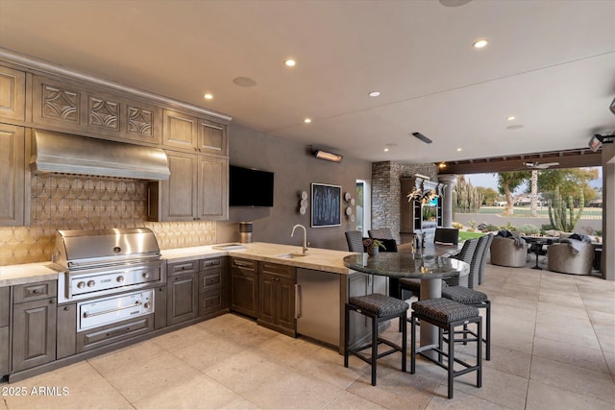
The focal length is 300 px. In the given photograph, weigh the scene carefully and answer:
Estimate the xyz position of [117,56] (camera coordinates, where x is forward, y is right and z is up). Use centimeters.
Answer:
(271, -172, 135)

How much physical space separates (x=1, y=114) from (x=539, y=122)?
22.5 feet

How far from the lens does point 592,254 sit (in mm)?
6742

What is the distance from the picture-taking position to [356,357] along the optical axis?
2.88 m

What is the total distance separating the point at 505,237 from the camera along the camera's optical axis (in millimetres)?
7797

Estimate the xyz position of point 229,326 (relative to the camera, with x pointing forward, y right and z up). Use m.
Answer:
(3.64, -0.95, -1.49)

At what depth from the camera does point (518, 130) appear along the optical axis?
5355mm

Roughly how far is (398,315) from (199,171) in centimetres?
306

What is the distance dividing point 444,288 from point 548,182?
14.1 meters

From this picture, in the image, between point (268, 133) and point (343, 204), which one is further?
point (343, 204)

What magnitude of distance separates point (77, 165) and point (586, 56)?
15.9ft

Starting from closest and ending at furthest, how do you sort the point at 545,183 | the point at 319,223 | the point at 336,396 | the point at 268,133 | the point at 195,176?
the point at 336,396, the point at 195,176, the point at 268,133, the point at 319,223, the point at 545,183

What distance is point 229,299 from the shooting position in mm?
4078

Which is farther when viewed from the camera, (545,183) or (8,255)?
(545,183)

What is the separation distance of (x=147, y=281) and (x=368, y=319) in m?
2.43

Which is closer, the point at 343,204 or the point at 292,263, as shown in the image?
the point at 292,263

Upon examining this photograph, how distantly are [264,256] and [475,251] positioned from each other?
3506mm

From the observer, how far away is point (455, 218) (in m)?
15.1

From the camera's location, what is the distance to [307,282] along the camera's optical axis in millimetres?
3197

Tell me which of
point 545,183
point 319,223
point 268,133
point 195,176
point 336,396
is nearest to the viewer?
point 336,396

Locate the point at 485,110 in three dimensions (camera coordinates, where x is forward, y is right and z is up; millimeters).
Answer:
(4293, 2561, 1353)

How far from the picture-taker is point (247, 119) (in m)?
4.67

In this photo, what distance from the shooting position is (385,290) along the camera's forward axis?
11.4ft
